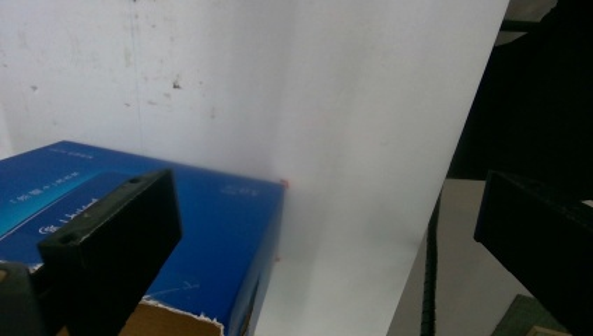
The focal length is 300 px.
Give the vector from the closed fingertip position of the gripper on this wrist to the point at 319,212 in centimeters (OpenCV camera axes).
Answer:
(1.3, 3.7, 19.6)

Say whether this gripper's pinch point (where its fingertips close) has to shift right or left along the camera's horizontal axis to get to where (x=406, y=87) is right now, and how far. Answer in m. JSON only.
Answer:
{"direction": "right", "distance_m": 0.081}

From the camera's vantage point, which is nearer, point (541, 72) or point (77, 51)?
point (77, 51)

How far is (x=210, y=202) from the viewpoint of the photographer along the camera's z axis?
25.6 centimetres

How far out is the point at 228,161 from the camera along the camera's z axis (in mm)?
302

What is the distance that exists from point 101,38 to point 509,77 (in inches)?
17.75

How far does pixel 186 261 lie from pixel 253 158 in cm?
12.7

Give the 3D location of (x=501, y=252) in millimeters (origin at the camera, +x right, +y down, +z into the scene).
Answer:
(57, 24, 84)

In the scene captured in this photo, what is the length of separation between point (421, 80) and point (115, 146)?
0.30m

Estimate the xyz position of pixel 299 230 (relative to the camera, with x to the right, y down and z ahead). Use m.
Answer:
(0.003, 0.065, 0.321)

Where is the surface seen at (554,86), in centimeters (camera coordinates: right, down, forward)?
(29.4, -9.4, 34.3)

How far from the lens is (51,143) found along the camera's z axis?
32.6 cm

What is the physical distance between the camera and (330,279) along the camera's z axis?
34.1cm

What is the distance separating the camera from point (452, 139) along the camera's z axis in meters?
0.26

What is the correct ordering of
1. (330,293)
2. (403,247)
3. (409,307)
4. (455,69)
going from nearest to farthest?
(455,69), (403,247), (330,293), (409,307)

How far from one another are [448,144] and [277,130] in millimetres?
152

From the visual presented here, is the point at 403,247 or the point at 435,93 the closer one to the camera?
the point at 435,93

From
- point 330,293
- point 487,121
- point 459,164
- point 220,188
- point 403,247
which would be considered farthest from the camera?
point 459,164

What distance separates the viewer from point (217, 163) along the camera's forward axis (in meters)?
0.30

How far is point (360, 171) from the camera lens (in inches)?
11.27

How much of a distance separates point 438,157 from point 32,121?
41.0 cm

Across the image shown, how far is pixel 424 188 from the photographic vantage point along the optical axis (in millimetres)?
284

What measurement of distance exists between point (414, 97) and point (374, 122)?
0.127ft

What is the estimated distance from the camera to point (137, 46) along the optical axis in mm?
271

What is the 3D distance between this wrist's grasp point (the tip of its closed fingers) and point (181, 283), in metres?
0.12

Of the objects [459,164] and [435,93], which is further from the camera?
[459,164]

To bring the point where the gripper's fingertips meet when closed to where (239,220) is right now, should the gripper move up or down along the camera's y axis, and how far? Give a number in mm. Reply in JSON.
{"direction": "down", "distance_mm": 34}
